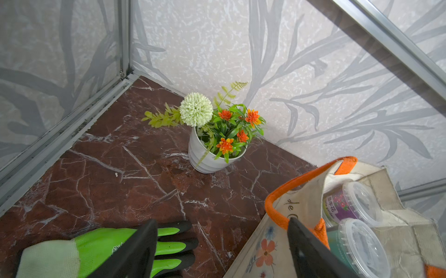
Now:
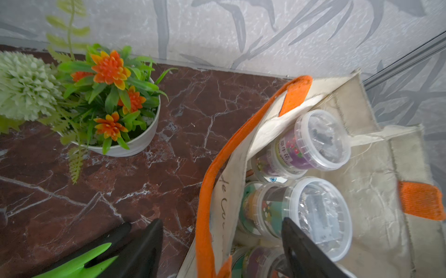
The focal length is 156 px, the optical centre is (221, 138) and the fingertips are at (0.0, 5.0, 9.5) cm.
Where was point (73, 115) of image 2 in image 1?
[211, 131]
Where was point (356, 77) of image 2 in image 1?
[384, 170]
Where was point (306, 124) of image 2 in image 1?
[351, 187]
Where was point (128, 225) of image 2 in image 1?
[190, 224]
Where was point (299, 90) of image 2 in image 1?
[349, 163]
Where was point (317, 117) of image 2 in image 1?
[357, 188]
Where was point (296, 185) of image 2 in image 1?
[346, 221]
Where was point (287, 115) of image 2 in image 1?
[338, 177]
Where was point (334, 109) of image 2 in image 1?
[368, 187]
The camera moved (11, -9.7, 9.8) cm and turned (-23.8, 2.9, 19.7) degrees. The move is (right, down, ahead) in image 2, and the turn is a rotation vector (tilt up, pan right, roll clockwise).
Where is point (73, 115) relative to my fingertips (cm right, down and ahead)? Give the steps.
Match in image 1: (211, 131)
Lens distortion: small
Corrected for the turn = (211, 131) rotated by (23.8, -2.9, -19.7) degrees = (188, 68)
Parallax in x = 188 - 73 = 115 px
Pixels from centre = 188 - 221 = -33 px
Depth = (focal length * move right - pixels from centre * move ahead) / parallax = (156 * 11 - (-33) * 9.8) / 115 = (1716 - (-323.4)) / 115 = 2039.4 / 115 = 17.7 cm
Right of the camera: about -16.9 cm
Down from the camera: about -2.5 cm
Offset = (right, down, depth) - fingertips = (-16.9, -2.5, 17.7) - (0.0, 5.0, 9.5) = (-16.9, -7.5, 8.2) cm
Between the fingers? no
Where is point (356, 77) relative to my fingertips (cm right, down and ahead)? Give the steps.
Match in image 1: (384, 170)
Lens distortion: small, but non-square pixels can throw off triangulation
Estimated depth: about 17.1 cm
Right of the camera: about 14.8 cm
Down from the camera: about -6.3 cm
Offset = (right, down, depth) - fingertips = (14.8, -6.3, 17.1) - (0.0, 5.0, 9.5) = (14.8, -11.3, 7.6) cm
Between the fingers? no
